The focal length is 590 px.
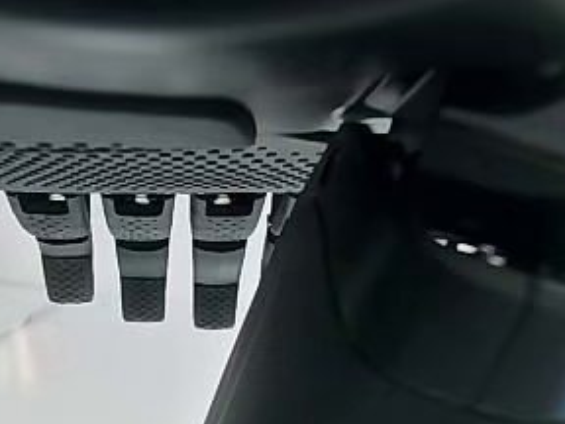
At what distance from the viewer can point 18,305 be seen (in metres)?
0.643

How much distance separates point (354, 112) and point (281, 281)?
0.76 inches

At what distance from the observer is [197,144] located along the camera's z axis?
7.3 cm

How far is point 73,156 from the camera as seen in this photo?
9.3 centimetres

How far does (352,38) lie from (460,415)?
0.036m

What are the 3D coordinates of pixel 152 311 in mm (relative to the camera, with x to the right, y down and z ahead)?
(-43, 33, 194)

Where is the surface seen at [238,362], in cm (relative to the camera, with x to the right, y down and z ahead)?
(-0.5, 1.8, 7.1)

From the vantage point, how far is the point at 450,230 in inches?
2.26

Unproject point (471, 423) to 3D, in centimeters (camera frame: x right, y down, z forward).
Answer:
(1.8, 2.1, 5.9)

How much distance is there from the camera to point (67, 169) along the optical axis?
10.0 cm

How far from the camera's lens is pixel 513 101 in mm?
60

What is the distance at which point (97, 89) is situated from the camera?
2.32 inches

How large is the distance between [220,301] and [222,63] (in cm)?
14.7

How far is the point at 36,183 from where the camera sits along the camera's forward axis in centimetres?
10.7

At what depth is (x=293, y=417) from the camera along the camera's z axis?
0.206ft

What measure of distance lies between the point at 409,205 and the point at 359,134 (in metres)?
0.010

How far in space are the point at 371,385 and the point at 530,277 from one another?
0.056ft
